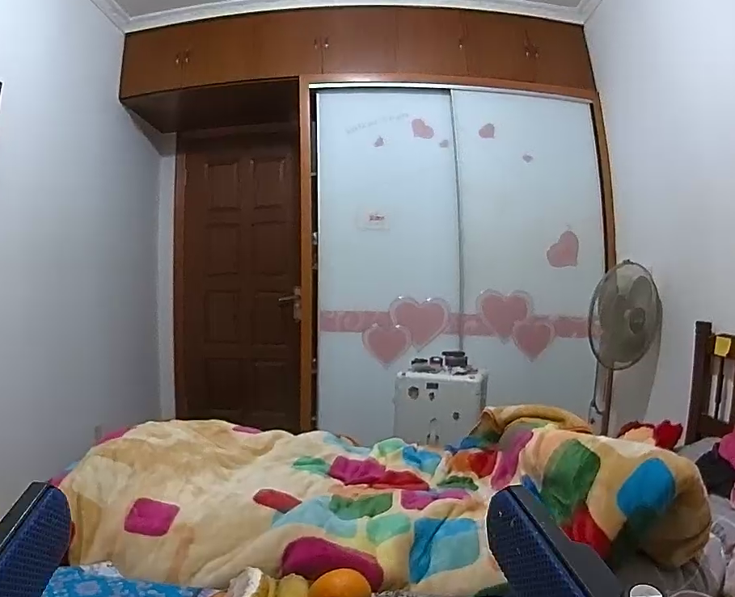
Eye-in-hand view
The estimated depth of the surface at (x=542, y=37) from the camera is 232 centimetres.
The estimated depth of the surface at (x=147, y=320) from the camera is 276 centimetres.
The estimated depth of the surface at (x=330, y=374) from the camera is 234 centimetres.
